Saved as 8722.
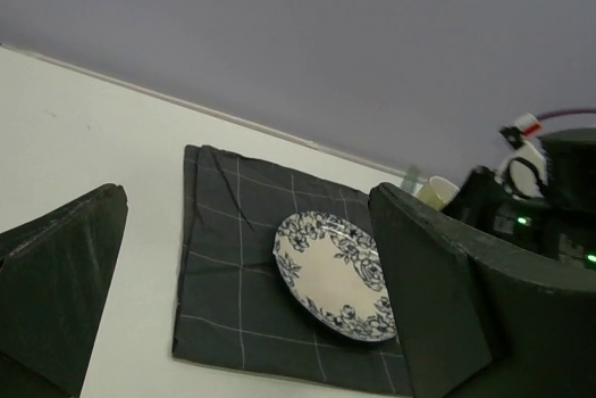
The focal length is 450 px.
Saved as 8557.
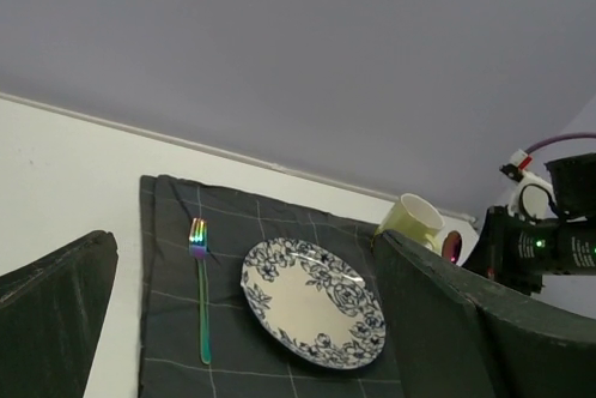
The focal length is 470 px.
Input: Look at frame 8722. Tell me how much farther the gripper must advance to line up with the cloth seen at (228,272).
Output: 14.1 cm
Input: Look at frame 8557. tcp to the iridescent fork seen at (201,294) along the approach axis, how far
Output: 17.4 cm
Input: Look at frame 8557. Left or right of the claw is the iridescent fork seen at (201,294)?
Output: Left
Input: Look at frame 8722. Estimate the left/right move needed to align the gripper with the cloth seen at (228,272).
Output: Left: 3.9 cm
